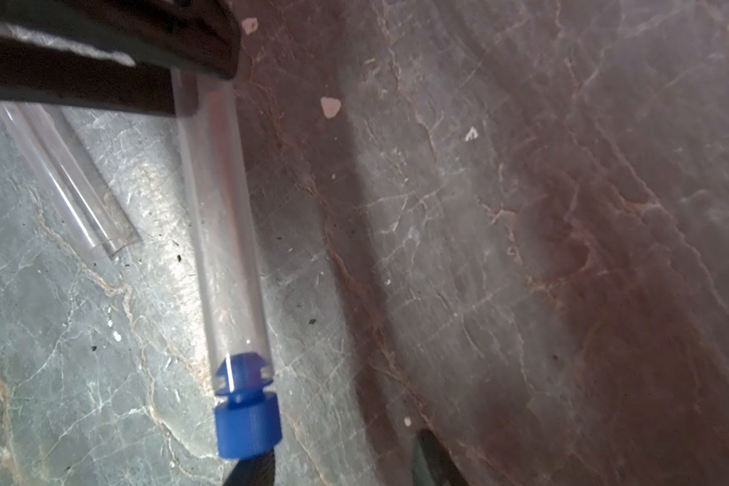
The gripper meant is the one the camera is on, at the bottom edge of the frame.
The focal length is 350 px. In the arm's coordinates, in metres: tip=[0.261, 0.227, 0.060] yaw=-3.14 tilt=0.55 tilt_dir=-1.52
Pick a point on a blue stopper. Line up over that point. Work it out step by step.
Blue stopper: at (247, 426)
Going straight down, the gripper lands at: (344, 403)
Offset right in the picture ≈ -0.022 m
Offset up in the picture ≈ 0.012 m (measured in the arm's xy plane; from this camera angle, the point appears below the landing spot)
Picture right, in the arm's axes = (cos(yaw), sin(yaw)) = (cos(-3.14), sin(-3.14)) = (-1.000, -0.002)
Picture up, in the arm's axes = (-sin(yaw), cos(yaw)) = (0.002, -1.000)
Move = offset right · picture right + offset up · picture up = -0.022 · (-1.000, -0.002) + 0.012 · (0.002, -1.000) = (0.022, -0.012) m
Goal = tip + move = (0.261, 0.227) + (0.022, -0.012) = (0.283, 0.215) m
Length of the move = √(0.022² + (-0.012)²) = 0.025 m
Lined up before moving (within 0.02 m)? 0.025 ≥ 0.02, so no
